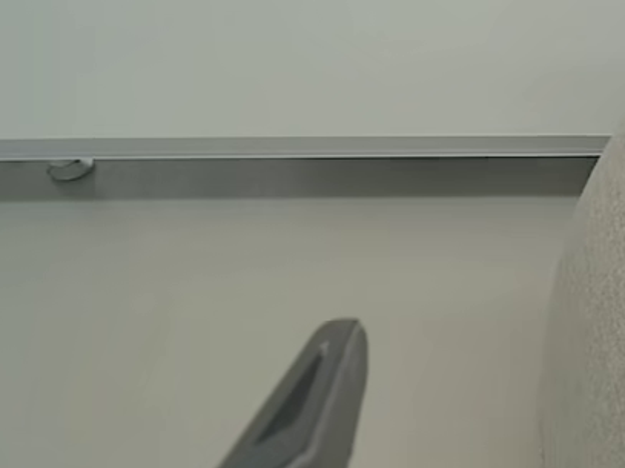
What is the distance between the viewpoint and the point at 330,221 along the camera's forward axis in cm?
63.5

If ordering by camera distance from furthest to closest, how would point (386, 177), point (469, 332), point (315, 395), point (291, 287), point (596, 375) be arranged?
point (386, 177) > point (291, 287) > point (469, 332) > point (596, 375) > point (315, 395)

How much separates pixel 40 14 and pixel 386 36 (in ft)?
0.742

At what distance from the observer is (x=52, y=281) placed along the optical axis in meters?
0.632

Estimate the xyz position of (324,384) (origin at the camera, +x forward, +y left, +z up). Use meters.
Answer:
(0.094, -0.002, -0.019)

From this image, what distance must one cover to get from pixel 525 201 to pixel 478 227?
52 mm

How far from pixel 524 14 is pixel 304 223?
0.247m

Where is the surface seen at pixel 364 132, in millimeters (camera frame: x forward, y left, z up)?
(584, -41, 76)

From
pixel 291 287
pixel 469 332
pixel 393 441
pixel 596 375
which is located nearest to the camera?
pixel 596 375

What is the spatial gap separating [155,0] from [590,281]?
39.0 centimetres

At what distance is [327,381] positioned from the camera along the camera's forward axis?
0.311ft

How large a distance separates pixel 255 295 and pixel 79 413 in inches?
5.61

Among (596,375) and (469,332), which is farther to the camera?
(469,332)

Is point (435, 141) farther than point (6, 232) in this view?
No

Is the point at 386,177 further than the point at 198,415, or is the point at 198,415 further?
the point at 386,177

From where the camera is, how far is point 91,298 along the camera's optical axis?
61.2cm

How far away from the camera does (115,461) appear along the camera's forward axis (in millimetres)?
507

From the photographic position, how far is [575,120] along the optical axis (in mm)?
548

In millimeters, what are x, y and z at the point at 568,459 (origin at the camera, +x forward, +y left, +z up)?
(248, -88, -79)

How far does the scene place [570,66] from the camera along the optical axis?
51.7cm

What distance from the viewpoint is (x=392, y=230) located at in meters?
0.617

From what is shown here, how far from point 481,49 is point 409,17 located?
0.179ft

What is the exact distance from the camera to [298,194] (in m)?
0.666
